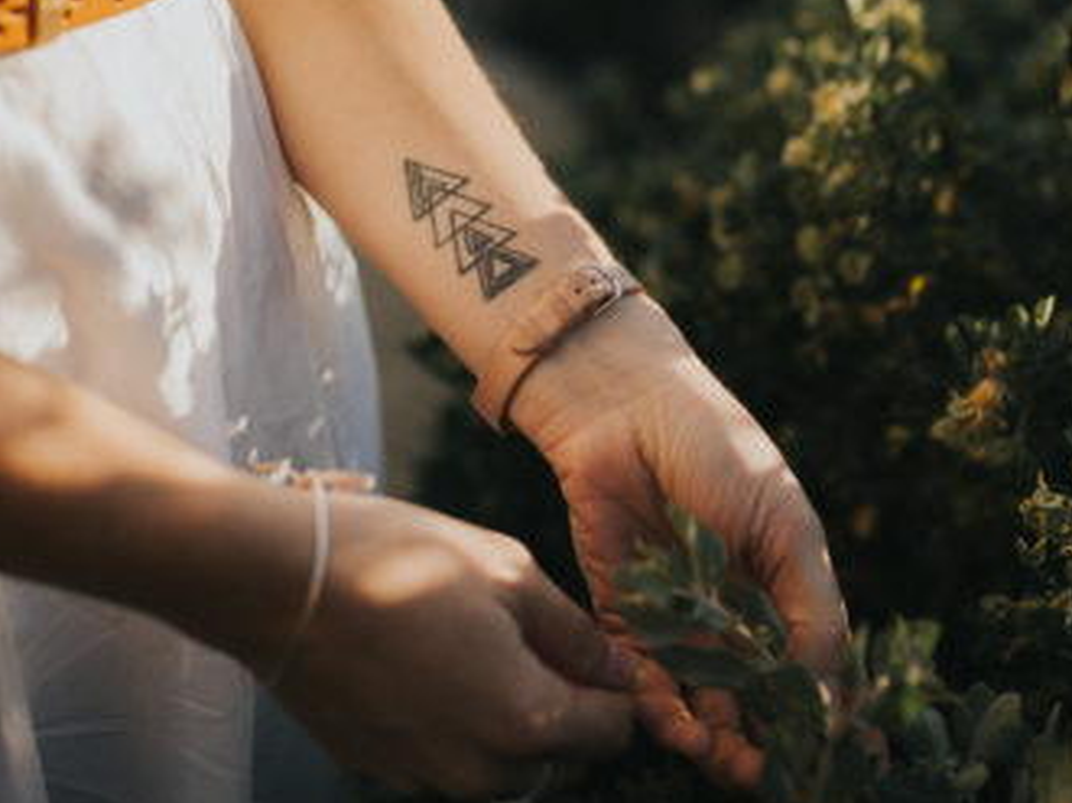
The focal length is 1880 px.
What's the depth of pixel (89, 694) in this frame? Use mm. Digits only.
710
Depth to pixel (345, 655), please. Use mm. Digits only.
585
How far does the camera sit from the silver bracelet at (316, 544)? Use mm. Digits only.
579
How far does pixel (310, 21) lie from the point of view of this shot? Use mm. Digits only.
748
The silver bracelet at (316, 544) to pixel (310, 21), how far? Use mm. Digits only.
248
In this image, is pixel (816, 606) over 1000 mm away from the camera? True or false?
false
